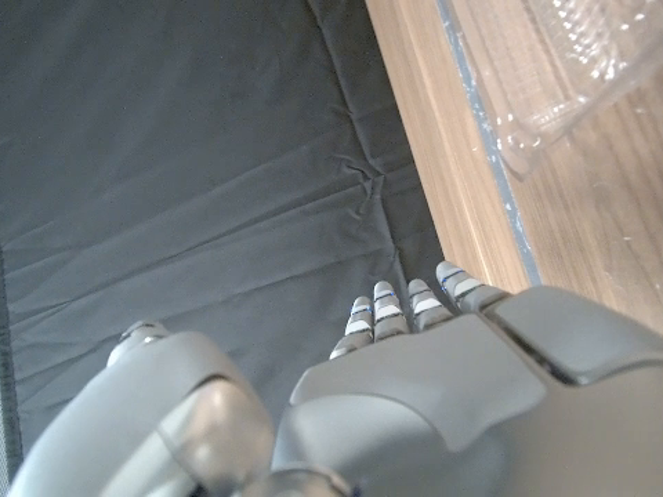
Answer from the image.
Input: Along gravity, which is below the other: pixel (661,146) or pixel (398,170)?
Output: Pixel (661,146)
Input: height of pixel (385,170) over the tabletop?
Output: 5.2 cm
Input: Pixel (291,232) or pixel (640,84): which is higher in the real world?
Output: Pixel (291,232)
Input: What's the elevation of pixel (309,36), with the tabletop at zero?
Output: 11.2 cm
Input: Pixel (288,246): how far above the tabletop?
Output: 24.5 cm
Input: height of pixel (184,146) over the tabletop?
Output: 39.3 cm
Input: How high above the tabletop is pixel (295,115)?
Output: 17.5 cm
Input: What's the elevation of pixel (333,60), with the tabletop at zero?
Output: 8.3 cm
